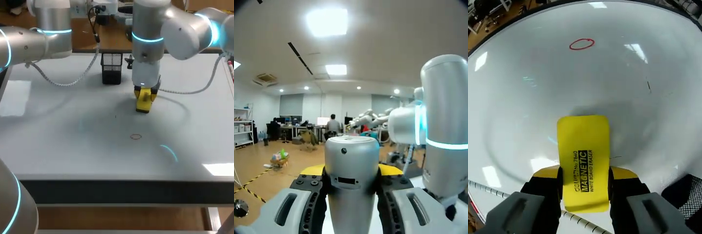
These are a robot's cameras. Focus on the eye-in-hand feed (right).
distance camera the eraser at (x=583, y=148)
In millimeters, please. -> 95 millimeters
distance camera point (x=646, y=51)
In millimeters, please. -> 139 millimeters
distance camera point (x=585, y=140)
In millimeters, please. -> 96 millimeters
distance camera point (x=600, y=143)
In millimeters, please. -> 96 millimeters
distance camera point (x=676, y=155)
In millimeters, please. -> 123 millimeters
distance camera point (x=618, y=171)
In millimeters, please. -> 84 millimeters
